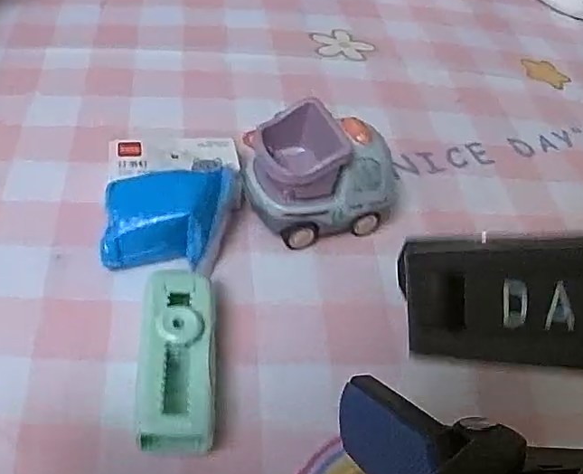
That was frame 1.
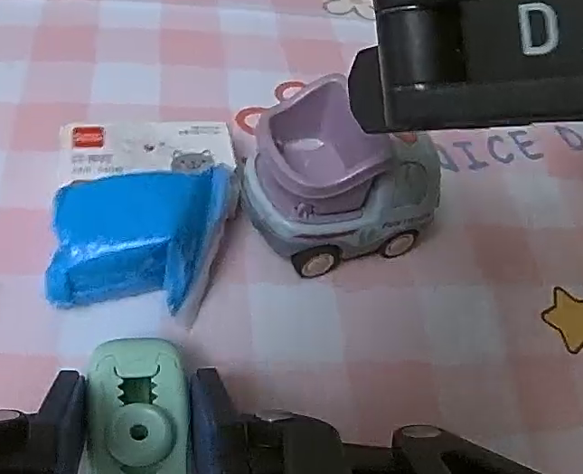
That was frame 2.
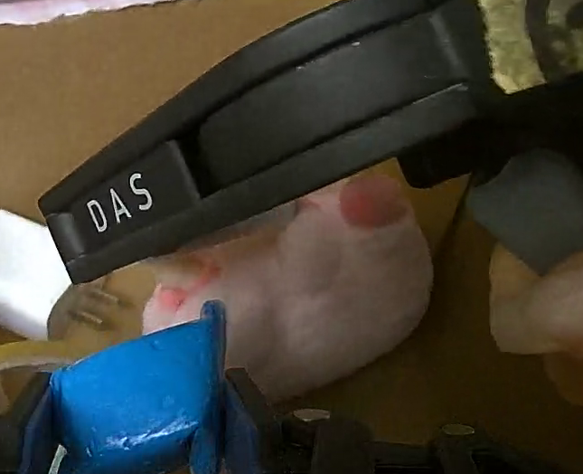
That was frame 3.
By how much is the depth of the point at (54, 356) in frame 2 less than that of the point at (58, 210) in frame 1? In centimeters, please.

9.7 cm.

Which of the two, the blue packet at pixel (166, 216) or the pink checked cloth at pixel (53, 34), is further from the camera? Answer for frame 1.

The pink checked cloth.

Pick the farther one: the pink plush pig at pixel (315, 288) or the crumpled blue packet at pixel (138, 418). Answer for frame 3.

The pink plush pig.

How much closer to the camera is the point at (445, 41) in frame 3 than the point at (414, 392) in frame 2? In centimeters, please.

9.4 cm.

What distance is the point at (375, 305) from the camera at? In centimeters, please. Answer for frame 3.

23.2 cm.

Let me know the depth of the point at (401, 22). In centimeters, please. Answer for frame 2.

8.3 cm.

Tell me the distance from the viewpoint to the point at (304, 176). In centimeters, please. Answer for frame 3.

10.0 cm.

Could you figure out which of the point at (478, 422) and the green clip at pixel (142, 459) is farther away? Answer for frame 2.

The point at (478, 422).

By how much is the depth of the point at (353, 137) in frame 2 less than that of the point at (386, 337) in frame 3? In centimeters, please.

5.4 cm.

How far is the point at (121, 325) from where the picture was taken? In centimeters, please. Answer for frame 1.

23.3 cm.

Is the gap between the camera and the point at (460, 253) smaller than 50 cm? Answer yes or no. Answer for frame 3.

Yes.

